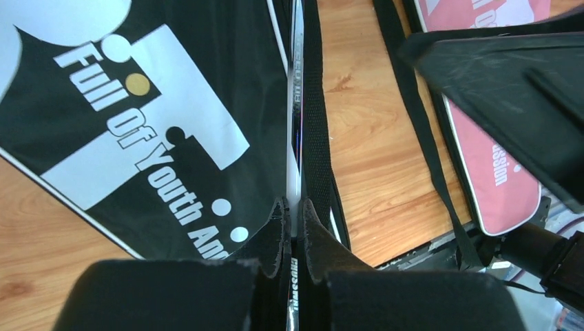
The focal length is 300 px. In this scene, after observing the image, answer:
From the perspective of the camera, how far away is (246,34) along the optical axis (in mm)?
173

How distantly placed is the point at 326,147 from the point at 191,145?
96mm

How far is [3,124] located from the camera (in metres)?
0.14

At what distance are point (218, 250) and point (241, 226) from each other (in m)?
0.02

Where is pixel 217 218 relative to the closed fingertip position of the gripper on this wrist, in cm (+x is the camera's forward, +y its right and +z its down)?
(4.4, -5.0, 1.5)

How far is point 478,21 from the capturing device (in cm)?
25.7

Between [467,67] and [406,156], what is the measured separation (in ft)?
0.65

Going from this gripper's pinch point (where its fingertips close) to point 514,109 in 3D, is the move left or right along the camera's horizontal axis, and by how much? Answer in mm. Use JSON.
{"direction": "right", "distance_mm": 83}

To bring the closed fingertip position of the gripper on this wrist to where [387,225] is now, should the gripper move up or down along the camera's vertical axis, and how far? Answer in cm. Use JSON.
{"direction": "down", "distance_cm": 4.3}

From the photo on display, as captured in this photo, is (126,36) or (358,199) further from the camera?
(358,199)

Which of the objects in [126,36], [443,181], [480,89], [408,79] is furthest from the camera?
[443,181]

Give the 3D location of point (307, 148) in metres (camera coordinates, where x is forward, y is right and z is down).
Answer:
(0.210, 0.007, -0.014)

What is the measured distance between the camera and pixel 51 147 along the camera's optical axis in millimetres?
151

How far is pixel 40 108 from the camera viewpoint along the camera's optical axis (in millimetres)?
144

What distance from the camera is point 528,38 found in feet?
0.33

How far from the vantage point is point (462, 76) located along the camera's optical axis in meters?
0.11

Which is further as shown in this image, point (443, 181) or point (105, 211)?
point (443, 181)

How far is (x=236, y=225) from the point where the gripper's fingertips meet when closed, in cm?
6.7

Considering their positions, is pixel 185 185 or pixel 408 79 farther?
pixel 408 79

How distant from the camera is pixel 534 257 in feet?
1.23

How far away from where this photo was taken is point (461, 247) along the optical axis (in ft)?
1.26

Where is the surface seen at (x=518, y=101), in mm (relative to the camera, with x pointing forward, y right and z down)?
(109, 82, -25)

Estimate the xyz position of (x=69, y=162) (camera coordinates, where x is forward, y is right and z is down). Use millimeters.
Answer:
(157, -122, -3)

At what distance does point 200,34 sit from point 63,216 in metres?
0.14

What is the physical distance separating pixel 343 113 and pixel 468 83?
142 mm

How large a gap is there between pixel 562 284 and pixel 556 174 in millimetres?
330

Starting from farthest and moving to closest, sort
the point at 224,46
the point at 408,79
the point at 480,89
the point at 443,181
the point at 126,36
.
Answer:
the point at 443,181
the point at 408,79
the point at 224,46
the point at 126,36
the point at 480,89
